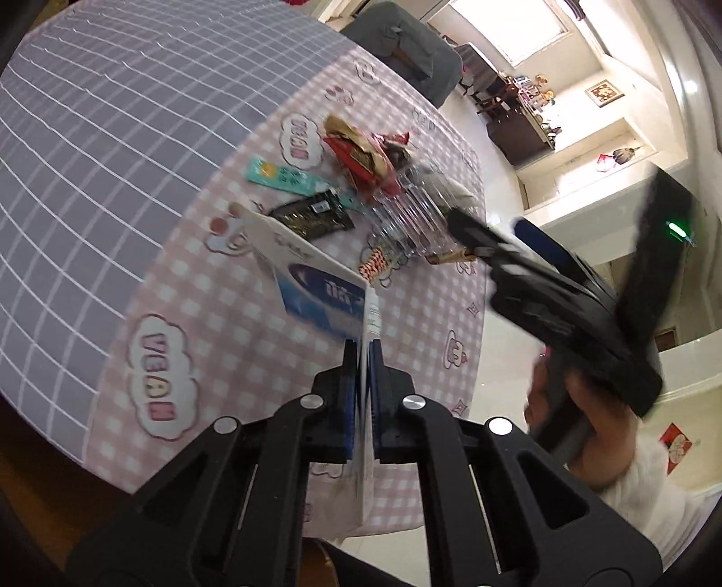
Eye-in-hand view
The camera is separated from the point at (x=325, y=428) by 0.07 m.
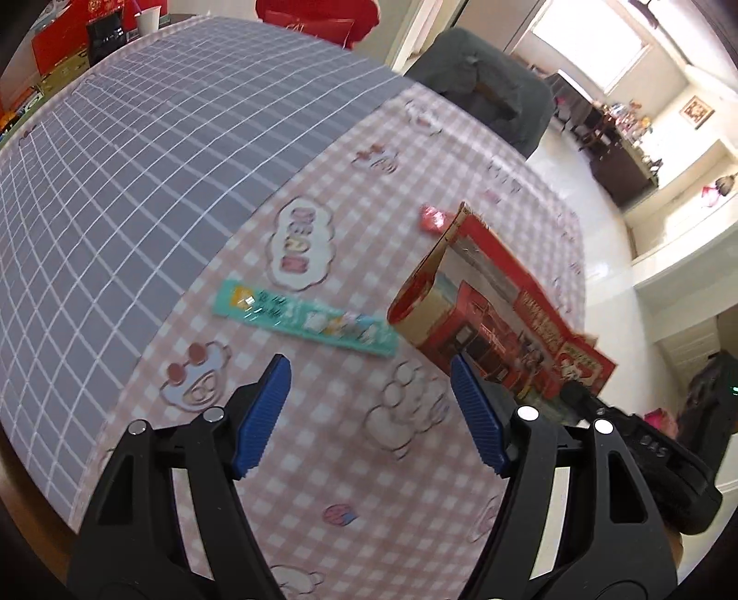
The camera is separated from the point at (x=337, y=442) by 0.20 m.
